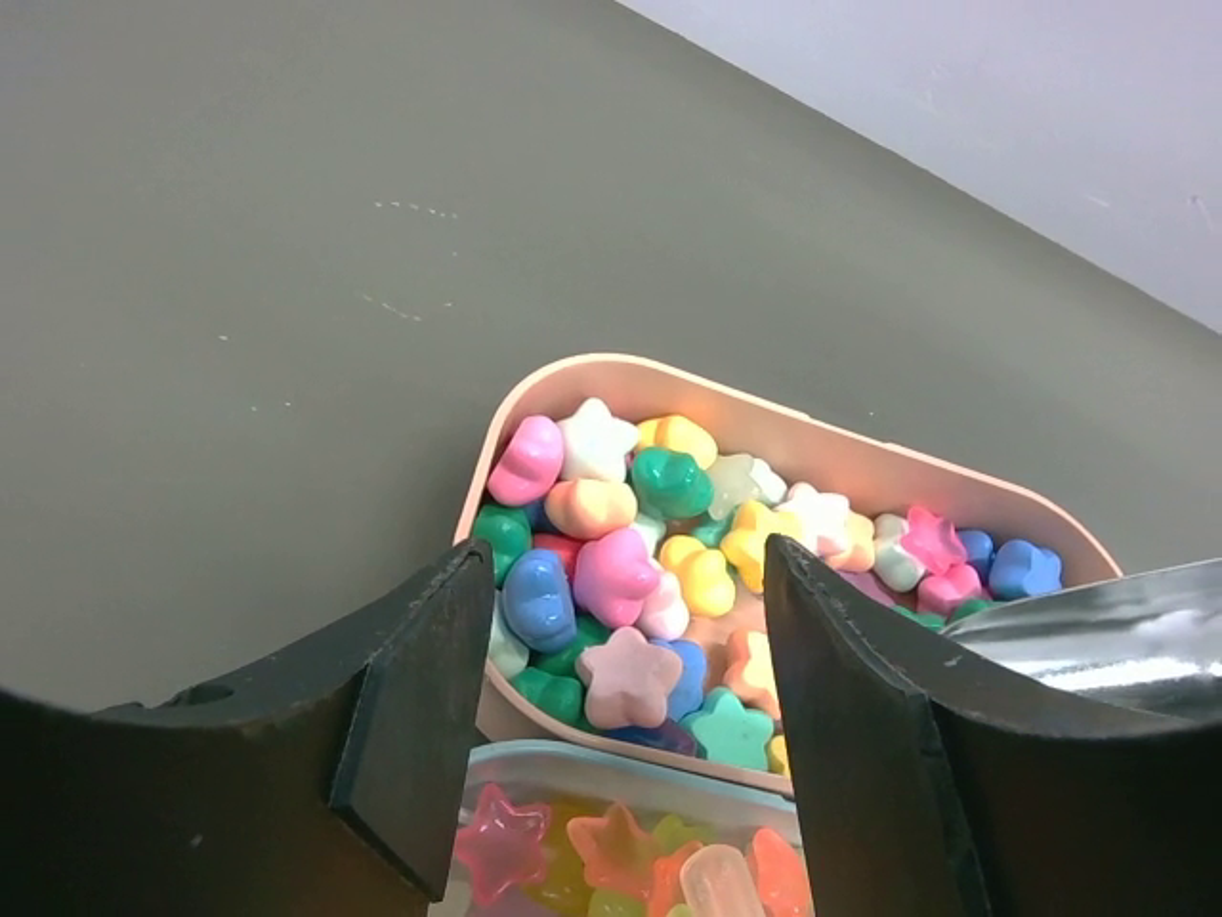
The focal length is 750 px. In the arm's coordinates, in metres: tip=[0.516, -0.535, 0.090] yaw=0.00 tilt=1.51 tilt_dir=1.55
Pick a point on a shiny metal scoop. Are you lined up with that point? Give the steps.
Shiny metal scoop: pixel (1135, 640)
Where the gripper would land if it went straight down: (588, 618)
Error right in the image ≈ 0.127 m
Error up in the image ≈ -0.004 m
Image right, in the arm's axes = (cos(yaw), sin(yaw)) = (cos(0.00), sin(0.00)) = (1.000, 0.000)
Image up, in the arm's axes = (-sin(yaw), cos(yaw)) = (0.000, 1.000)
Move = error right × image right + error up × image up = 0.127 × (1.000, 0.000) + (-0.004) × (0.000, 1.000) = (0.127, -0.004) m
New position = tip + move = (0.516, -0.535) + (0.127, -0.004) = (0.643, -0.539) m
Length of the move = √(0.127² + (-0.004)²) = 0.127 m
Lined up (within 0.02 m)? 0.127 ≥ 0.02, so no
